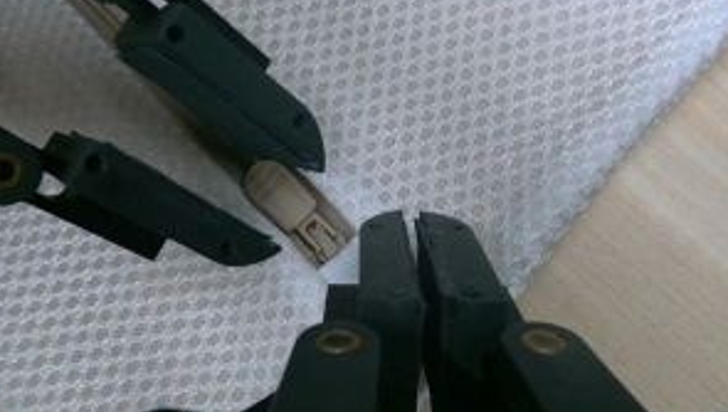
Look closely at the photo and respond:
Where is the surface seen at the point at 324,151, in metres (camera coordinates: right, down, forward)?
(-0.008, -0.011, 0.111)

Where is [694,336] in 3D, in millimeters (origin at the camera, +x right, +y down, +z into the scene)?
(68, 27, 108)

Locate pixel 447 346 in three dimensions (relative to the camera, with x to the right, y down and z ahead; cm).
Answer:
(1.0, 1.7, 6.3)

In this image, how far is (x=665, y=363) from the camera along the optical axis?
108 millimetres

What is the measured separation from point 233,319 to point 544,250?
6.5 cm

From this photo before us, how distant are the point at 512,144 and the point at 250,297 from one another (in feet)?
0.207

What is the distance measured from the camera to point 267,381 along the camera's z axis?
0.104 metres

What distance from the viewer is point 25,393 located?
0.119 m

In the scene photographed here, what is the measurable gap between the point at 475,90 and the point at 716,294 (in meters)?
0.066

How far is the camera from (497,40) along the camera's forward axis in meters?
0.121

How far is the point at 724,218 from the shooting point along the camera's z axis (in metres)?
0.112

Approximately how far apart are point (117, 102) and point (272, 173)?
4.6 centimetres

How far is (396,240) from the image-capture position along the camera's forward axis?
8.0cm

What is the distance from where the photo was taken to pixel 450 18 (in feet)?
0.404

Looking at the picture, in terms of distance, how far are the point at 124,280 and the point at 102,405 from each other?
2.7 centimetres

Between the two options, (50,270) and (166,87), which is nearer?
(166,87)

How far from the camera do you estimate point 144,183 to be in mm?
85

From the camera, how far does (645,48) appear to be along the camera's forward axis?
0.382ft

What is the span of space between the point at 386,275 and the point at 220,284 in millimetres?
55

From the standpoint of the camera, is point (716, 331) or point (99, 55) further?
point (99, 55)

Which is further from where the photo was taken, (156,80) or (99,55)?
(99,55)
